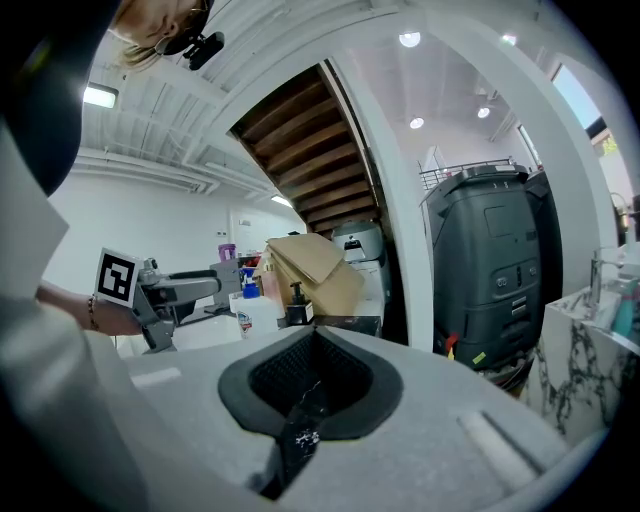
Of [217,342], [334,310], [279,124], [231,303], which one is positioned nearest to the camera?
[217,342]

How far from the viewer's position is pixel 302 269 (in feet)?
1.70

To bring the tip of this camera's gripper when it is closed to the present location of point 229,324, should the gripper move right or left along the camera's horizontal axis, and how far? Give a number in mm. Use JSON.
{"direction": "left", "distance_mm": 347}

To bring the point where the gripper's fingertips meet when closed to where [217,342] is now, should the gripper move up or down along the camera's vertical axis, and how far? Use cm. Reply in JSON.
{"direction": "down", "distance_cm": 21.7}

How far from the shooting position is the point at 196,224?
2.15 m

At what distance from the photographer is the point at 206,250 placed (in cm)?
226.6

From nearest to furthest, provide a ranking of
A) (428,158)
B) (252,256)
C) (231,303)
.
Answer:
(231,303), (252,256), (428,158)

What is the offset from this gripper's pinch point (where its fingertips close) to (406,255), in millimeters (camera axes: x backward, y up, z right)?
(-456, 43, 367)

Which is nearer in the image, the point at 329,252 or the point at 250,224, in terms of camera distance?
the point at 329,252

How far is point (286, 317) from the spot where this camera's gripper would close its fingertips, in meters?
0.49

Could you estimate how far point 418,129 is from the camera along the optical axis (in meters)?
3.24

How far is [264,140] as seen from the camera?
1568 mm

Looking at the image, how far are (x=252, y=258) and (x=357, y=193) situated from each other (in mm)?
1647

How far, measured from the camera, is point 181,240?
6.333ft

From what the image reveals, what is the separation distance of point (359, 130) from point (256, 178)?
182.4 cm

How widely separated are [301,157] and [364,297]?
1758mm

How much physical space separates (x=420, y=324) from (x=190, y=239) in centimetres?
299.2

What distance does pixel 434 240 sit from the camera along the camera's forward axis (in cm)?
69.8

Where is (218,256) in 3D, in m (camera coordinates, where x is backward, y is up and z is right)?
(-2.436, -0.062, -1.783)

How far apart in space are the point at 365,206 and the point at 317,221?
2.878 feet

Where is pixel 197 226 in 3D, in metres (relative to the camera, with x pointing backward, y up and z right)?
(-2.163, 0.453, -2.049)

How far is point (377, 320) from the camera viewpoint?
1.324 feet

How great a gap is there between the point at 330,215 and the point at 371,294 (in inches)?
66.73

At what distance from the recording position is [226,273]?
3.432 feet

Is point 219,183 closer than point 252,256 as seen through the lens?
No

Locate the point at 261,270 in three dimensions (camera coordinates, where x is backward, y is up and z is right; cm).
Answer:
(-57.9, -7.0, -22.4)

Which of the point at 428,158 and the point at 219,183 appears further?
the point at 428,158
